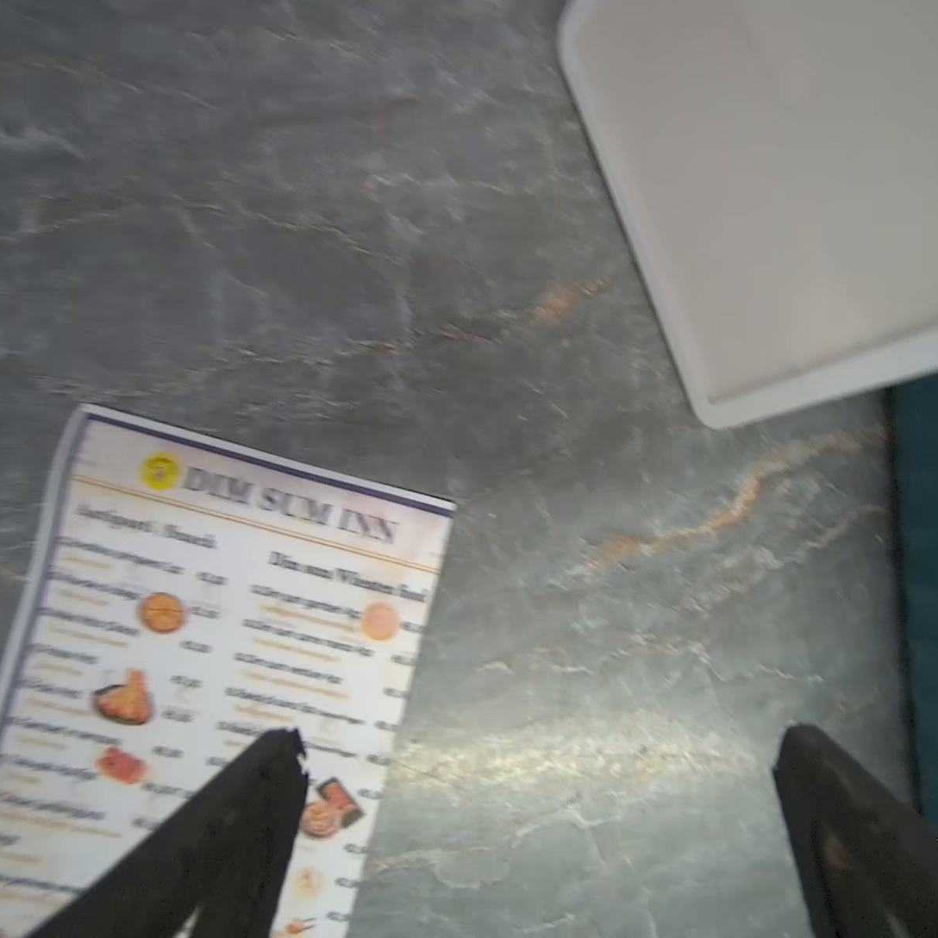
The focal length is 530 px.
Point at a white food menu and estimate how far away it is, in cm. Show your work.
Position in the image: (233, 578)
Opposite edges: (2, 669), (386, 773)
Size in the image = √((386 − 2)² + (773 − 669)²) = 398 px
Actual size ≈ 14.1 cm
Depth = focal length × actual size / size in the image = 530 × 14.1 / 398 = 18.8 cm
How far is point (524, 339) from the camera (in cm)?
21.9
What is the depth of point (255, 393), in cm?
20.3
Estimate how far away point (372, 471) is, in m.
0.208
